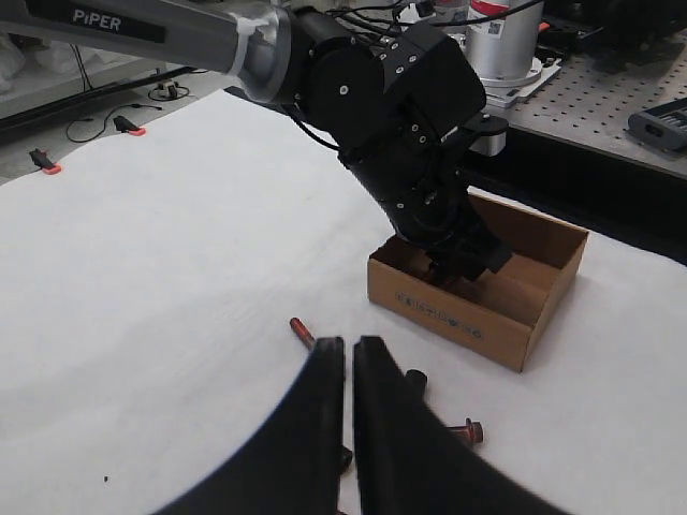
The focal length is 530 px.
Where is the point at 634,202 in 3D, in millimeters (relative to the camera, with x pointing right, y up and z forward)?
(326, 36, 599)

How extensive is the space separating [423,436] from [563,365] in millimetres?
404

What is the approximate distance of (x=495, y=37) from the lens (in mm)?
691

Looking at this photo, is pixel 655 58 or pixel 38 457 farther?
pixel 655 58

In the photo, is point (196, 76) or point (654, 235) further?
point (196, 76)

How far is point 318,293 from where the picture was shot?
51.0cm

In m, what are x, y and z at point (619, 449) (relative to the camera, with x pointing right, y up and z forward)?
(0.195, -0.155, 0.380)

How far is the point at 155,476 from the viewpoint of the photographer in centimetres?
37.3

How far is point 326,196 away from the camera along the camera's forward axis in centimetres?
64.1

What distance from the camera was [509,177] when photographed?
688mm

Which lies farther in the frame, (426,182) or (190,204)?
(190,204)

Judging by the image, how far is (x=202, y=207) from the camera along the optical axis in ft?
2.069

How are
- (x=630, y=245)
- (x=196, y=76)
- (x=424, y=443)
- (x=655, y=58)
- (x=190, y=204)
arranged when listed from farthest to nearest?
1. (x=196, y=76)
2. (x=655, y=58)
3. (x=190, y=204)
4. (x=630, y=245)
5. (x=424, y=443)

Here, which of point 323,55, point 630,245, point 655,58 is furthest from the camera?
point 655,58

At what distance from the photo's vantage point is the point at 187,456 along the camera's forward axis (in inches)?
15.12

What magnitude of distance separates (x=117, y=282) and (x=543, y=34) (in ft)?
2.338

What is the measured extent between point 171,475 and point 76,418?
97 mm

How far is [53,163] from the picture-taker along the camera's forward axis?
0.713 metres

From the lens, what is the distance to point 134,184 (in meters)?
0.675

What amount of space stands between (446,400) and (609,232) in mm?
305

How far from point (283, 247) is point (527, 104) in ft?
1.249

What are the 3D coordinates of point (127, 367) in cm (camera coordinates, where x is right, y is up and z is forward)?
(-18.7, -11.4, 44.7)

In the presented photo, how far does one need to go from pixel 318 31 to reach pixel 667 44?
0.769m
